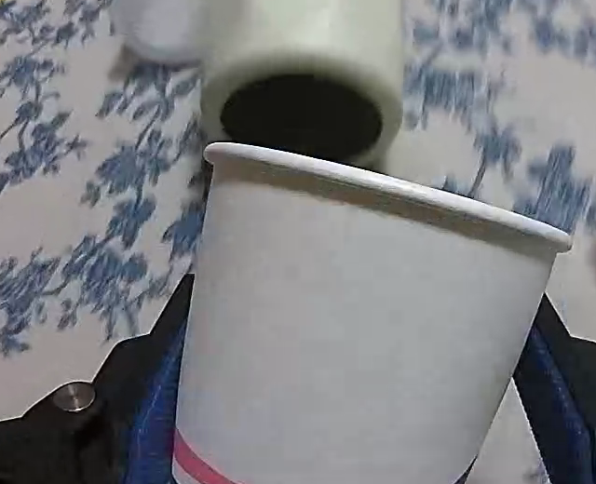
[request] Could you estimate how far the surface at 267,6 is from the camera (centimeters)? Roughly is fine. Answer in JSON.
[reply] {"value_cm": 17}
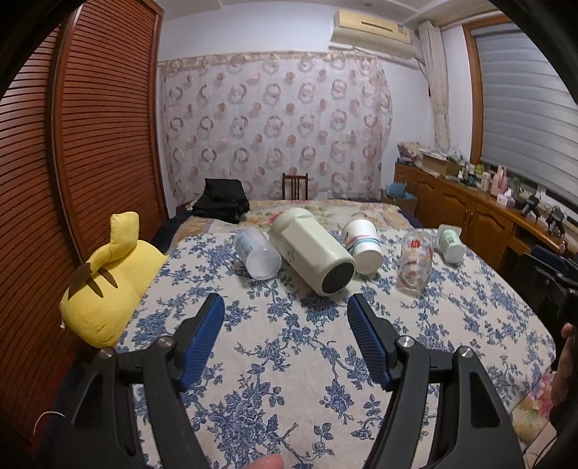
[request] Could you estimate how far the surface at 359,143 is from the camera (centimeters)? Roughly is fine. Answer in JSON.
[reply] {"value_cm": 195}
